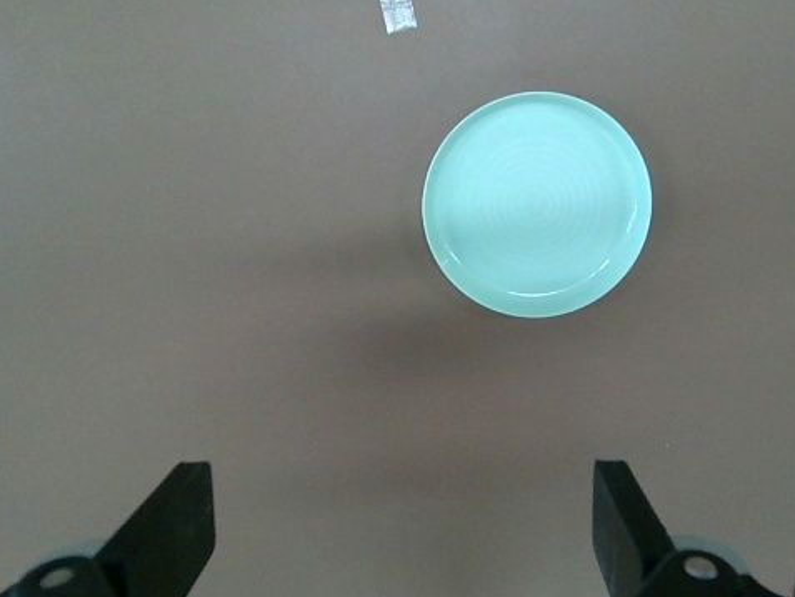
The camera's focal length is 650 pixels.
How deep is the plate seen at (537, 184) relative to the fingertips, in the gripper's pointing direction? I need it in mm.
I'd say 373 mm.
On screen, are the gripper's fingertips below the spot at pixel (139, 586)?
No.
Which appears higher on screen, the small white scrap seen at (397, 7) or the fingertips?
In the frame, the small white scrap seen at (397, 7) appears higher than the fingertips.
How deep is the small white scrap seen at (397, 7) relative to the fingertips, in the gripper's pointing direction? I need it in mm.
I'd say 359 mm.
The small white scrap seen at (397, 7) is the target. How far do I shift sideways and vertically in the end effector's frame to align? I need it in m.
Shift 0.028 m left and 0.207 m up.
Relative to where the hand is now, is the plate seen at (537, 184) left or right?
Right.
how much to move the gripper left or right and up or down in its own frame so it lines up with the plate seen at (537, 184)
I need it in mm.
Shift 85 mm right and 69 mm up.
